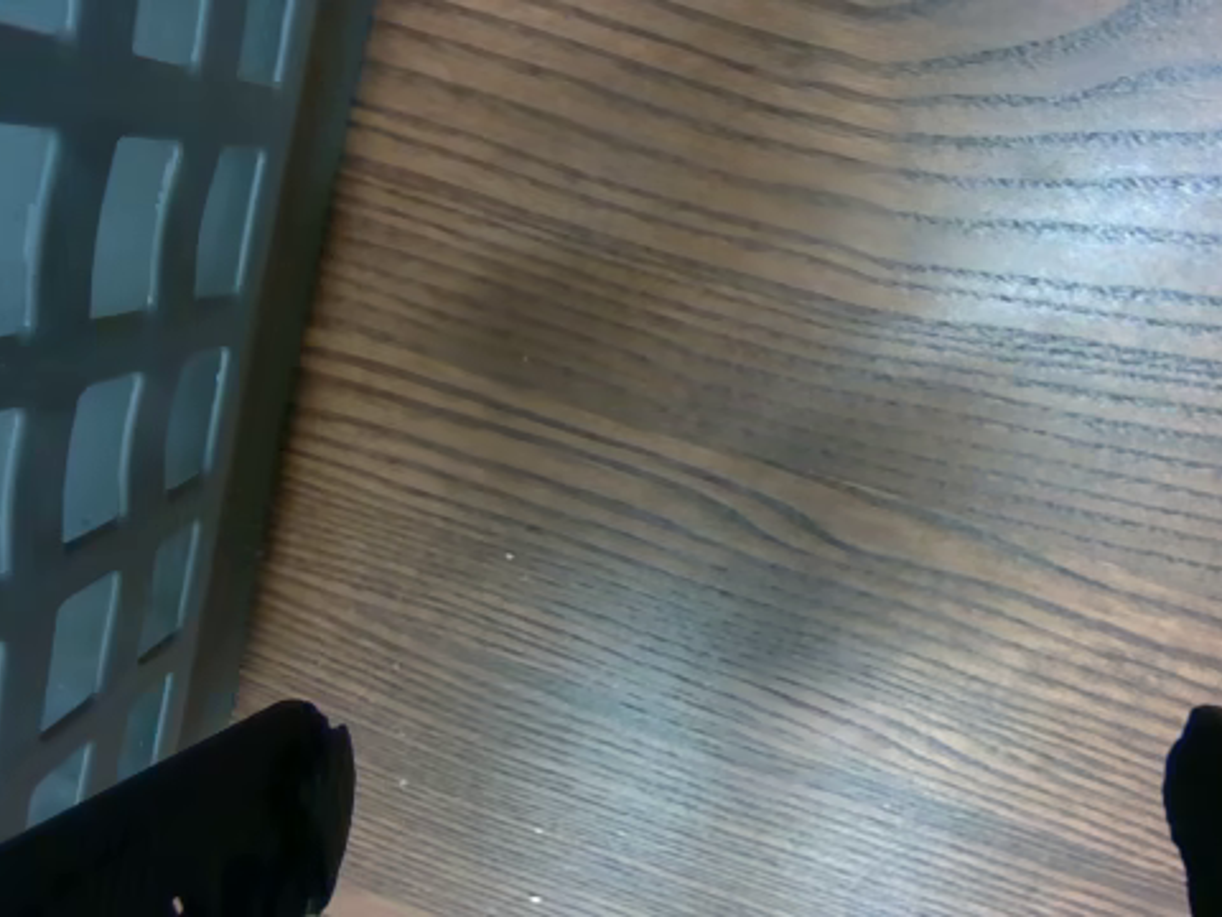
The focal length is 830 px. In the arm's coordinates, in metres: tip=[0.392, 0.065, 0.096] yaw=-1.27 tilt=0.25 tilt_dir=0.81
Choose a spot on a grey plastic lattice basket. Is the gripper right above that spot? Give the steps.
Grey plastic lattice basket: at (131, 118)
Where the gripper would land: (780, 500)
Error right in the picture ≈ -0.082 m
Error up in the picture ≈ 0.073 m
Picture right, in the arm's axes = (cos(yaw), sin(yaw)) = (cos(-1.27), sin(-1.27)) = (0.296, -0.955)
Picture up, in the arm's axes = (-sin(yaw), cos(yaw)) = (0.955, 0.296)
Move = error right × picture right + error up × picture up = -0.082 × (0.296, -0.955) + 0.073 × (0.955, 0.296) = (0.045, 0.100) m
Goal = tip + move = (0.392, 0.065) + (0.045, 0.100) = (0.437, 0.165) m
Length of the move = √(0.045² + 0.100²) = 0.110 m
Lined up (within 0.02 m)? 0.110 ≥ 0.02, so no
